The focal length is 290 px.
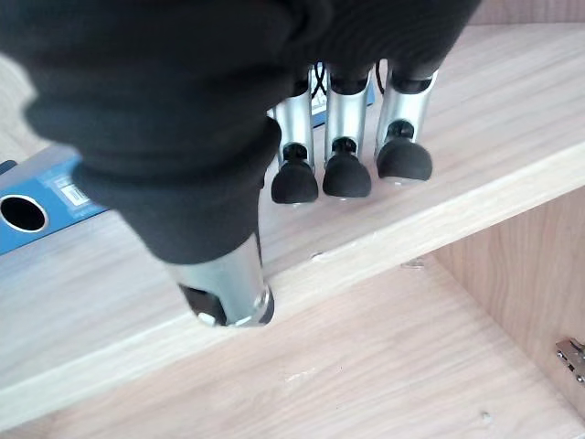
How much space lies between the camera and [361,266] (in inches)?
4.66

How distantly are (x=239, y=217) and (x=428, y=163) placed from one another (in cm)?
8.1

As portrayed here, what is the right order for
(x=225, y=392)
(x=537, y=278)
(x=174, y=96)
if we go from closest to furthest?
(x=174, y=96) → (x=537, y=278) → (x=225, y=392)

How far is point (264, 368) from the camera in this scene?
1.168ft

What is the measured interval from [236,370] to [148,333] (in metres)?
0.286

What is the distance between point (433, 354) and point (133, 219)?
36.0 cm

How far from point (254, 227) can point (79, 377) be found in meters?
0.099

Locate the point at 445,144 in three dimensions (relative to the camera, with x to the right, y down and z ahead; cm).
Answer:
(8.1, -4.4, 14.1)

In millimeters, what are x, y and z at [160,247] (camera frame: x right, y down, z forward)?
(-28, 3, 69)

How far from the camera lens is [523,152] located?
0.117 meters

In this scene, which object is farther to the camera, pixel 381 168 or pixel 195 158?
pixel 381 168

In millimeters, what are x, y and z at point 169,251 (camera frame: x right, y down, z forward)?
(-26, 4, 69)

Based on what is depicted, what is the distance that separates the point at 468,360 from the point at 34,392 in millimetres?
367

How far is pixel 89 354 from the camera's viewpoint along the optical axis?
11.0 centimetres

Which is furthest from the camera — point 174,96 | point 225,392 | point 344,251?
point 225,392

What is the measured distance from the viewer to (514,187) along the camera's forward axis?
11.2 cm

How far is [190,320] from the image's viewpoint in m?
0.112

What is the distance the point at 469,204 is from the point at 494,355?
285 millimetres

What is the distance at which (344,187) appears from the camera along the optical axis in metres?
0.118

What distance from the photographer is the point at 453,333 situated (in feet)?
1.099

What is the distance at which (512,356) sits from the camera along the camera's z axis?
0.303m

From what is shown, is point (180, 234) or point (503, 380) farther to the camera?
point (503, 380)
